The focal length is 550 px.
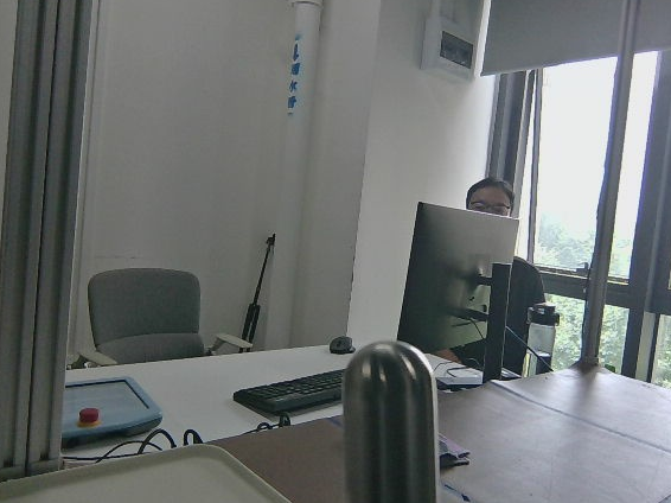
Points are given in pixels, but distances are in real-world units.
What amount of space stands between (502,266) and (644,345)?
1.75 metres

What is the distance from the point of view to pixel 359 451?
0.402 ft

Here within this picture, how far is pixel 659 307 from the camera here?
2556 mm

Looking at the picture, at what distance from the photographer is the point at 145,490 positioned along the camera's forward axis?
0.57 m

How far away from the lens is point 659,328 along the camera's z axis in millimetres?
2583

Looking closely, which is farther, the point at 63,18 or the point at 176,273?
the point at 176,273

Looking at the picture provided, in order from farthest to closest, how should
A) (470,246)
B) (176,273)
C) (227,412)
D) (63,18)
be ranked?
(176,273)
(470,246)
(227,412)
(63,18)

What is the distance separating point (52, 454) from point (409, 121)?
2303mm

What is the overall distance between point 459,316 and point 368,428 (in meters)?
1.19

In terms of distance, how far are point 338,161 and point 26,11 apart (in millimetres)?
2075

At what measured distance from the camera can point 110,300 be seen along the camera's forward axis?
2.00 m

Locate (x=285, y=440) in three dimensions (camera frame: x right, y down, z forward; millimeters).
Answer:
(-67, 252, 737)

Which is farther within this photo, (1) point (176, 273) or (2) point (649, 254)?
(2) point (649, 254)

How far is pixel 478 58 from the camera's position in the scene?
113.85 inches

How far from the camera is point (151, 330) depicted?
6.992 ft

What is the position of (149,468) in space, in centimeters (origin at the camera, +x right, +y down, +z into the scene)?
(-20.6, 24.0, 61.8)

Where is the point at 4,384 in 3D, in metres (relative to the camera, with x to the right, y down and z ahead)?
(-0.321, 0.129, 0.543)

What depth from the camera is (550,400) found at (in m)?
1.03

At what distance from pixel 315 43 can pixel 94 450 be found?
2197mm

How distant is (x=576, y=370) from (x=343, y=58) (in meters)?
1.82

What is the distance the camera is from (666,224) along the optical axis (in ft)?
8.27

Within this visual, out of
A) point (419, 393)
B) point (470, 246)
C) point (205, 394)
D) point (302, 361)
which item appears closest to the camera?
point (419, 393)

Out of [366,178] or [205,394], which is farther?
[366,178]
